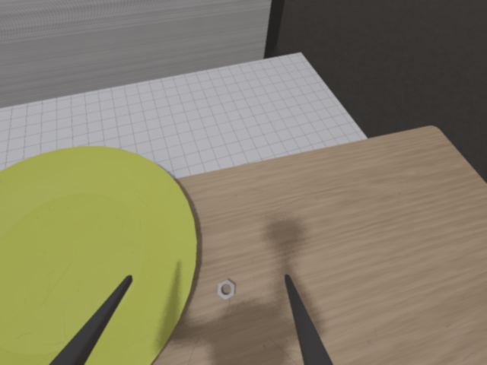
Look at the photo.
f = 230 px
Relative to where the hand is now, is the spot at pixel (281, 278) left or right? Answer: right
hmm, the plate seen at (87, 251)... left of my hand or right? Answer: left
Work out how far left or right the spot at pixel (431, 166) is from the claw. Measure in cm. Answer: right 28.8
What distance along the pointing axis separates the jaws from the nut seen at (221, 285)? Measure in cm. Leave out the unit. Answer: 6.3
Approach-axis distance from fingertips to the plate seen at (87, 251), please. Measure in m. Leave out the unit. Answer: 0.086
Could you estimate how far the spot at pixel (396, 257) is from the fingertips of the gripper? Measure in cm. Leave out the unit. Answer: 22.7
